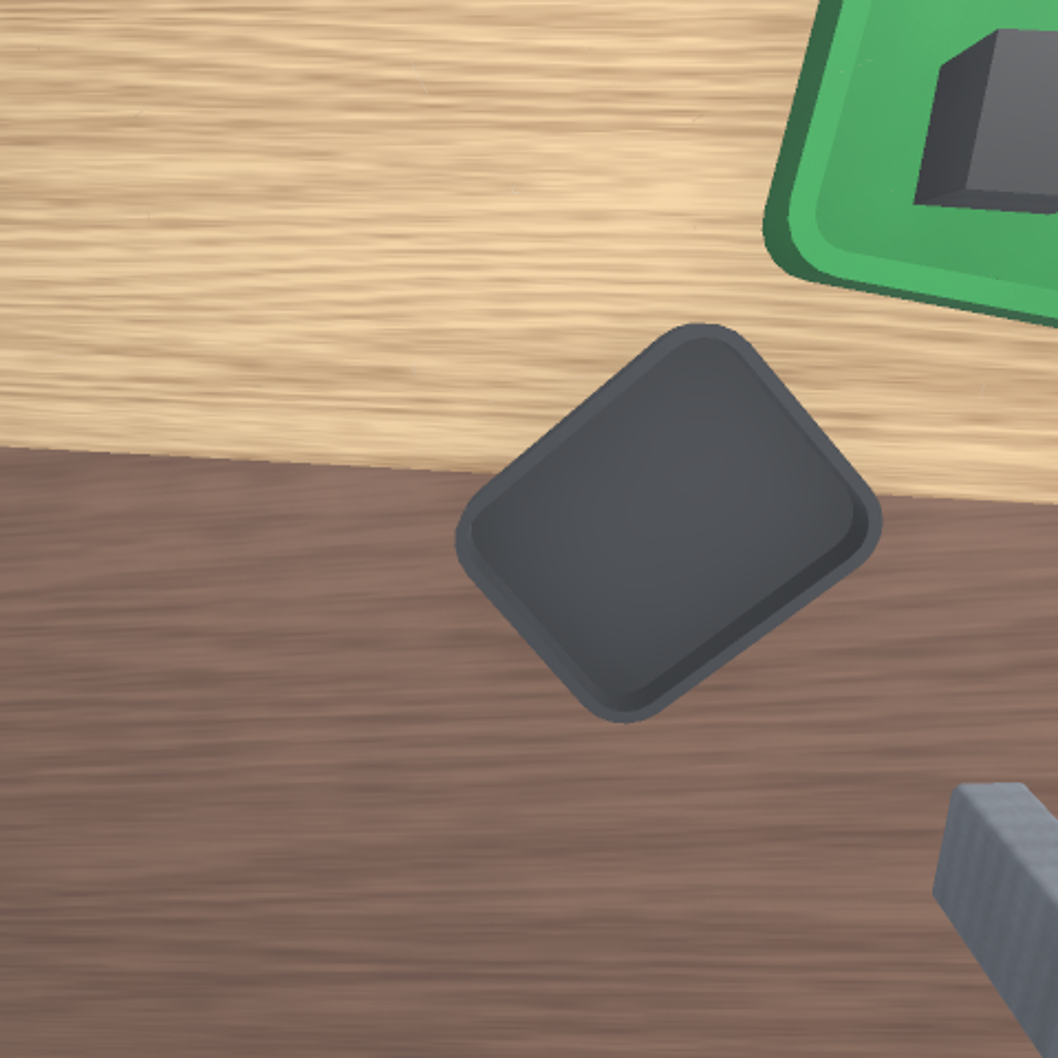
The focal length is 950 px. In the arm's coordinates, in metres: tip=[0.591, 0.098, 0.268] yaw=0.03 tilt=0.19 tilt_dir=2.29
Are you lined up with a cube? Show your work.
Cube: pixel (1030, 124)
Where the gripper would land: (528, 471)
Offset right in the picture ≈ 0.143 m
Offset up in the picture ≈ 0.105 m
Picture right, in the arm's axes = (cos(yaw), sin(yaw)) = (cos(0.03), sin(0.03)) = (1.000, 0.030)
Picture up, in the arm's axes = (-sin(yaw), cos(yaw)) = (-0.030, 1.000)
Move = offset right × picture right + offset up × picture up = 0.143 × (1.000, 0.030) + 0.105 × (-0.030, 1.000) = (0.140, 0.109) m
Goal = tip + move = (0.591, 0.098) + (0.140, 0.109) = (0.731, 0.207) m
Length of the move = √(0.140² + 0.109²) = 0.177 m
Lined up (within 0.02 m)? 0.177 ≥ 0.02, so no
